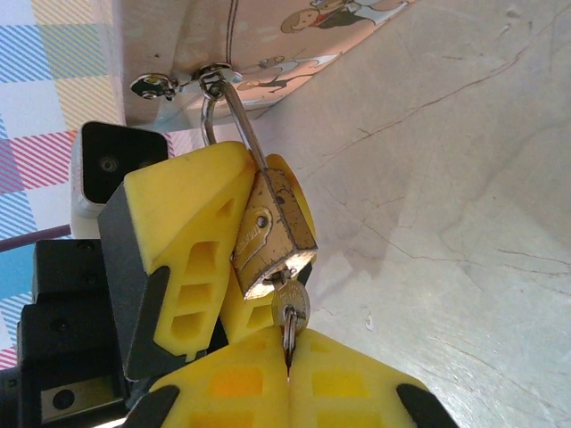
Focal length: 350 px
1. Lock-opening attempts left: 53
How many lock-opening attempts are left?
53 attempts
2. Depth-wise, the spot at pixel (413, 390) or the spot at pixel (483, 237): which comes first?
the spot at pixel (413, 390)
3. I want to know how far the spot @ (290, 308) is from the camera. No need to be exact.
4 inches
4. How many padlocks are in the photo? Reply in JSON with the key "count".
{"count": 1}
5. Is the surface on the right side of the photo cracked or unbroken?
Cracked
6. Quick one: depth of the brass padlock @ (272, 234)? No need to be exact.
4 inches
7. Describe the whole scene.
Yellow and black gripper fingers are working around a worn brass padlock that hangs from a metal latch on a box with cartoon figures. A key is at the bottom of the lock, held by the gripper in the foreground. A cracked, pale grey surface fills the right side, and a colourful checked cloth shows on the left.
